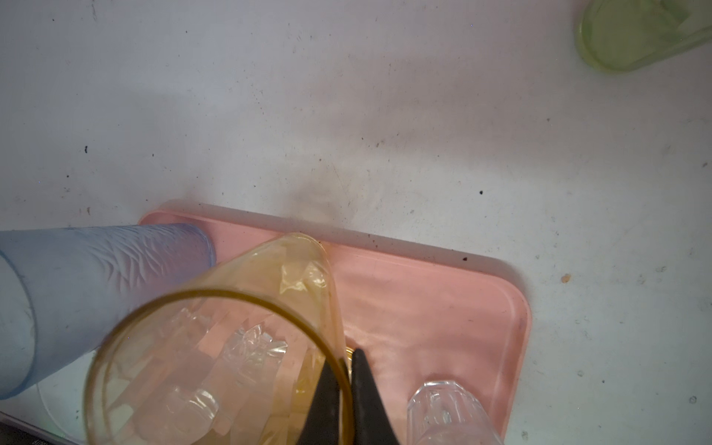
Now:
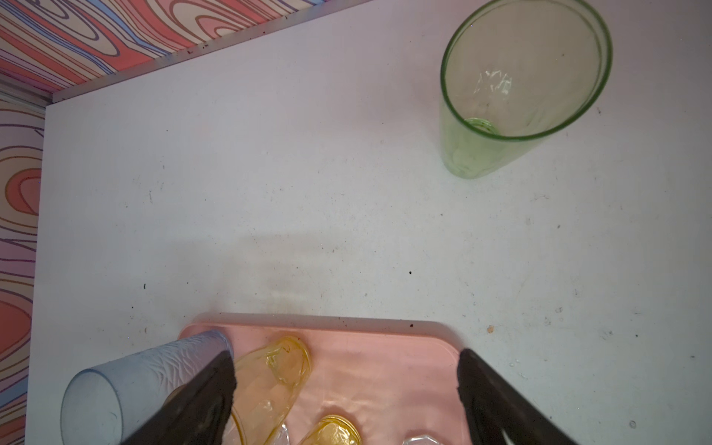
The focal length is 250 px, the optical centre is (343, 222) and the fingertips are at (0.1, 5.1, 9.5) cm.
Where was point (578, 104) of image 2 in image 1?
out of view
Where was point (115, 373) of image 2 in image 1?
[23, 250]
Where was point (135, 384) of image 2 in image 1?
[61, 271]
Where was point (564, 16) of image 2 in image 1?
out of view
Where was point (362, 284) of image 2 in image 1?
[410, 197]
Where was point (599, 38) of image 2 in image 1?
out of view
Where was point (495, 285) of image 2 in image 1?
[591, 227]
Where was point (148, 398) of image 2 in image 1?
[85, 296]
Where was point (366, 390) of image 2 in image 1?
[388, 324]
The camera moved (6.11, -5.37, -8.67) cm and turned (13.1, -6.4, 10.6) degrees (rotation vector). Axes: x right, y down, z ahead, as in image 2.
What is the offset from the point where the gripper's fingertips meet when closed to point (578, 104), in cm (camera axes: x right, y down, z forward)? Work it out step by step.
In image 1: out of view, so can't triangulate
Depth by eye ≈ 14.0 cm
Right of the camera ≈ 13.2 cm
Down from the camera ≈ -6.2 cm
From the fingertips = (right, down, depth) − fingertips = (13.2, -6.2, 14.0) − (0.1, 5.1, 9.5) = (13.1, -11.3, 4.5) cm
Between the fingers? no
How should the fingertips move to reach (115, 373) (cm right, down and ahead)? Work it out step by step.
In image 1: (23, 250)
Lens distortion: small
With the camera's turn undone = (23, 250) rotated by (-13.1, 6.4, -10.6) degrees = (82, 357)
Shift in x = 82 − 115 = -33 px
Pixels from centre = 82 − 343 = -261 px
Depth = (focal length × move right − pixels from centre × move ahead) ÷ shift = (250 × 6.11 − (-261) × (-8.67)) ÷ (-33) = (1527.5 − 2262.87) ÷ (-33) = -735.37 ÷ (-33) = 22.3 cm
Right of the camera ≈ -20.4 cm
Down from the camera ≈ 12.7 cm
From the fingertips = (right, down, depth) − fingertips = (-20.4, 12.7, 22.3) − (0.1, 5.1, 9.5) = (-20.5, 7.6, 12.8) cm
Between the fingers? no
